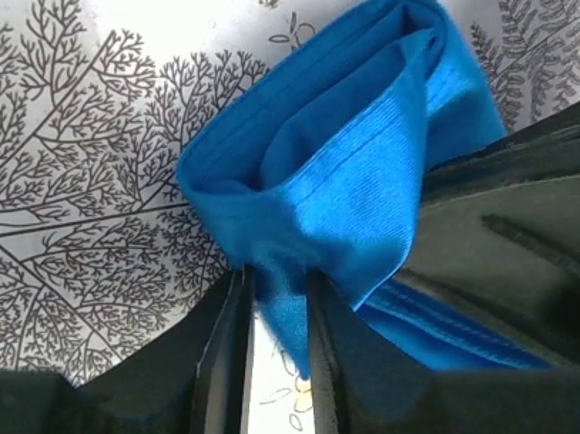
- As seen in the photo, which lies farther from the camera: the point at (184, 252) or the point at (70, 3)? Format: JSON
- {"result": "point at (184, 252)"}
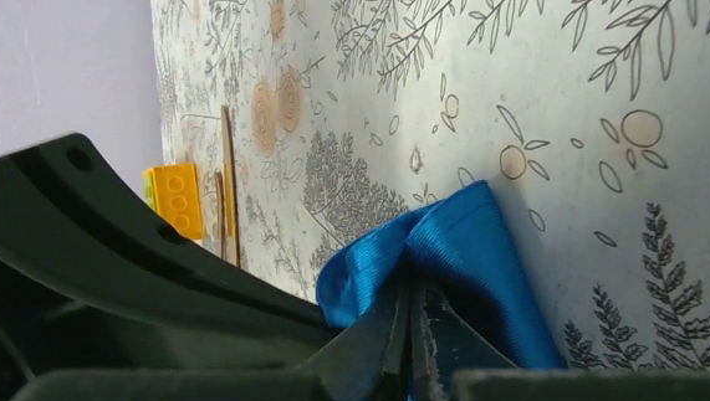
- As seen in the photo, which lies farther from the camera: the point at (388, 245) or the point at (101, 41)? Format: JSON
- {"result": "point at (101, 41)"}
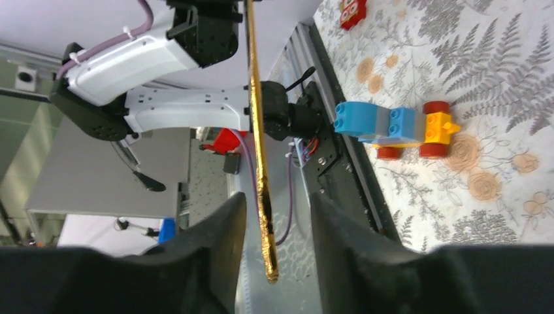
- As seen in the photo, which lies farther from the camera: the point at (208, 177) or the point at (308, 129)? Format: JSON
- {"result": "point at (208, 177)"}
